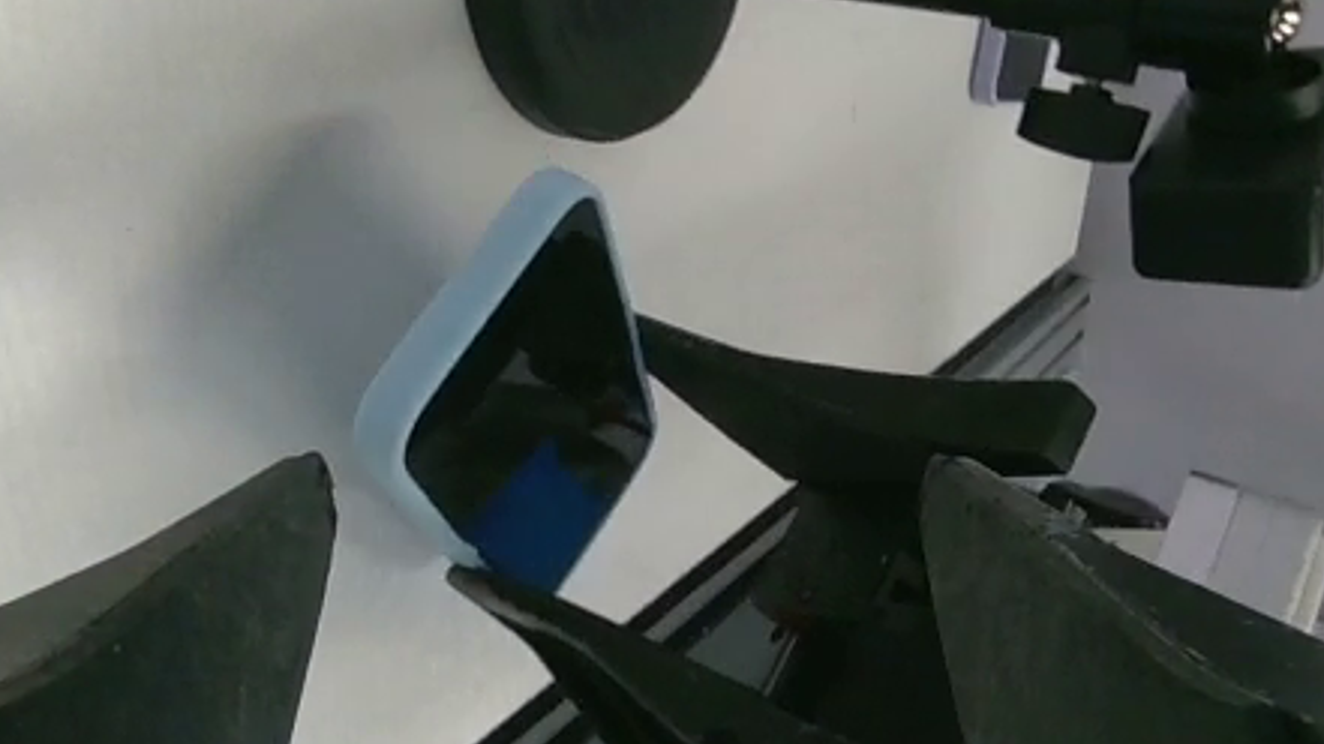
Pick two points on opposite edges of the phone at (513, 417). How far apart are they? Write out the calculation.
Real size ~ 7.3 cm
Endpoints: (429, 530), (620, 276)
Size in pixels = sqrt((620 - 429)**2 + (530 - 276)**2) = 318 px
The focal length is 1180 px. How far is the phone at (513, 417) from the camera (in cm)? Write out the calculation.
Distance = focal length * real size / size in pixels = 1180 * 7.3 / 318 = 27.1 cm
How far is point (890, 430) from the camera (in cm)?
28.8
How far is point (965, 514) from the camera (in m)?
0.13
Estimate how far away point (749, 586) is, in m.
0.53
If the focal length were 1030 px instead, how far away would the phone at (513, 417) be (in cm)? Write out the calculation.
Distance = focal length * real size / size in pixels = 1030 * 7.3 / 318 = 23.6 cm
